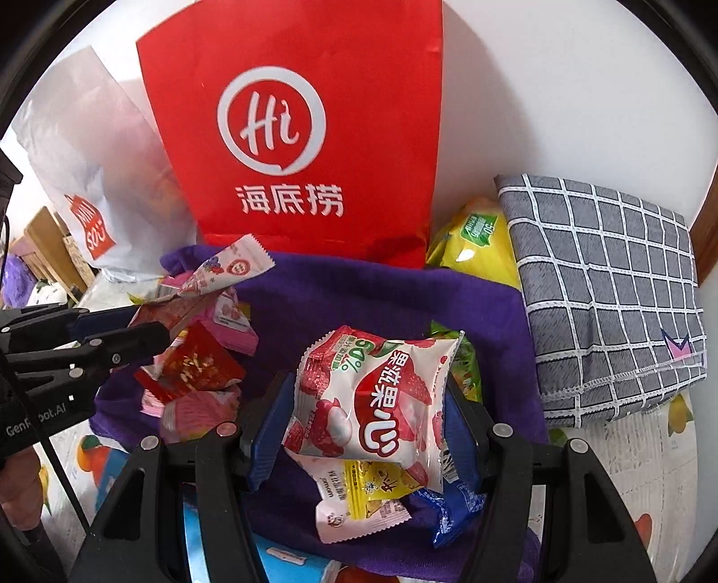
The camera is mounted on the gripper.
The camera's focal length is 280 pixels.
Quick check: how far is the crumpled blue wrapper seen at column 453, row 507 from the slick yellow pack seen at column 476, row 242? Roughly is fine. 0.20 metres.
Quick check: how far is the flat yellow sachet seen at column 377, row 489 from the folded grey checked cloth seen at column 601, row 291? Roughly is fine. 0.24 metres.
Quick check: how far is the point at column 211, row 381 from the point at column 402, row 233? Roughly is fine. 0.18 metres.
